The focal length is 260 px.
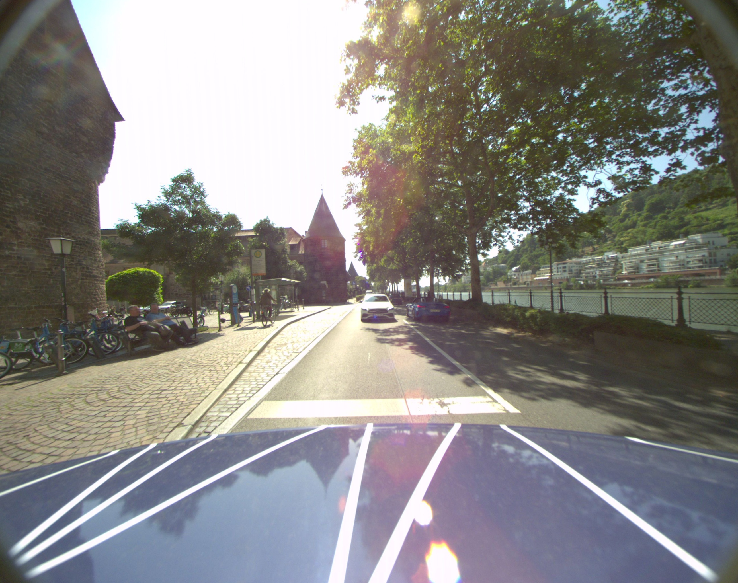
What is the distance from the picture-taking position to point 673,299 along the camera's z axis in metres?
8.20

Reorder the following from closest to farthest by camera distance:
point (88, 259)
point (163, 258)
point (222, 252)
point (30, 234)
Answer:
point (163, 258)
point (222, 252)
point (30, 234)
point (88, 259)

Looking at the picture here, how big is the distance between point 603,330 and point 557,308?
8.55 m

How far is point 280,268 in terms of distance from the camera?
3484cm

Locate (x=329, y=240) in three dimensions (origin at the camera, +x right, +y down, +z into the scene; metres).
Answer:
(-7.17, -9.40, 45.52)

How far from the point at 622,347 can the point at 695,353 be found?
1.23 m

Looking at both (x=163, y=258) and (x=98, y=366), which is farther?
(x=163, y=258)

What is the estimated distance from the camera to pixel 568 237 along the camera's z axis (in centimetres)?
1371

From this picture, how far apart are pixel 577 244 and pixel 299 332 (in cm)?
1637

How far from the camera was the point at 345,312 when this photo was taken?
2075cm

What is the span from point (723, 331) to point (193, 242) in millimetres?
16954

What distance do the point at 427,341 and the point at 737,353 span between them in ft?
22.8

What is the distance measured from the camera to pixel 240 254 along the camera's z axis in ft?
39.1

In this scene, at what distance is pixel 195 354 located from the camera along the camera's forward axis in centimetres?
687

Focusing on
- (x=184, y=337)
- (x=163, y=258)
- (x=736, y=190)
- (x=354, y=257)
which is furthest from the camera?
(x=354, y=257)

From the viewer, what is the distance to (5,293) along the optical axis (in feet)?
36.9

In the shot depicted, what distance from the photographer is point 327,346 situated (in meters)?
8.18

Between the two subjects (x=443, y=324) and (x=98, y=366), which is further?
(x=443, y=324)

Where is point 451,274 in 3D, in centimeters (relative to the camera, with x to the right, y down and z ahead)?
(1114, -270, 3553)

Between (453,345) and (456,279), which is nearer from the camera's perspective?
(453,345)

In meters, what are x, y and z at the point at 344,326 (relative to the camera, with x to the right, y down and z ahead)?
(-1.28, 1.60, 12.84)

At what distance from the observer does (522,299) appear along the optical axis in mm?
16414

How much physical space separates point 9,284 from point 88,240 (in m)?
4.56
